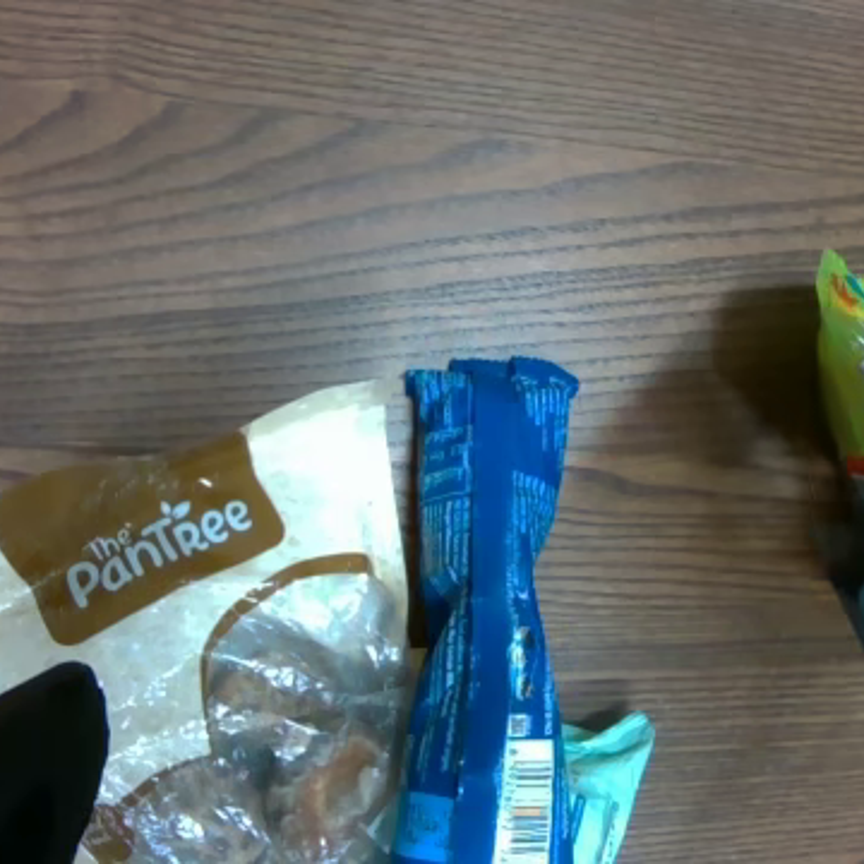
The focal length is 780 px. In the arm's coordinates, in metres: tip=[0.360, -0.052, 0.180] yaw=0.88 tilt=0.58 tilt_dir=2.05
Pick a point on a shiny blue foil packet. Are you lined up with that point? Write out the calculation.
Shiny blue foil packet: pixel (483, 793)
Where the gripper would land: (377, 575)
Offset right in the image ≈ 0.028 m
Offset up in the image ≈ -0.059 m
Image right, in the arm's axes = (cos(yaw), sin(yaw)) = (cos(0.88), sin(0.88)) = (0.637, 0.771)
Image up, in the arm's axes = (-sin(yaw), cos(yaw)) = (-0.771, 0.637)
Move = offset right × image right + offset up × image up = 0.028 × (0.637, 0.771) + (-0.059) × (-0.771, 0.637) = (0.063, -0.016) m
Target = tip + move = (0.360, -0.052) + (0.063, -0.016) = (0.423, -0.068) m
Length of the move = √(0.063² + (-0.016)²) = 0.065 m
Lined up (within 0.02 m)? 0.065 ≥ 0.02, so no
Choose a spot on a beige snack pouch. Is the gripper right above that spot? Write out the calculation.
Beige snack pouch: pixel (195, 567)
Where the gripper would land: (377, 575)
Offset right in the image ≈ -0.053 m
Offset up in the image ≈ 0.005 m
Image right, in the arm's axes = (cos(yaw), sin(yaw)) = (cos(0.88), sin(0.88)) = (0.637, 0.771)
Image up, in the arm's axes = (-sin(yaw), cos(yaw)) = (-0.771, 0.637)
Move = offset right × image right + offset up × image up = -0.053 × (0.637, 0.771) + 0.005 × (-0.771, 0.637) = (-0.038, -0.038) m
Target = tip + move = (0.360, -0.052) + (-0.038, -0.038) = (0.322, -0.090) m
Length of the move = √((-0.038)² + (-0.038)²) = 0.054 m
Lined up (within 0.02 m)? 0.054 ≥ 0.02, so no
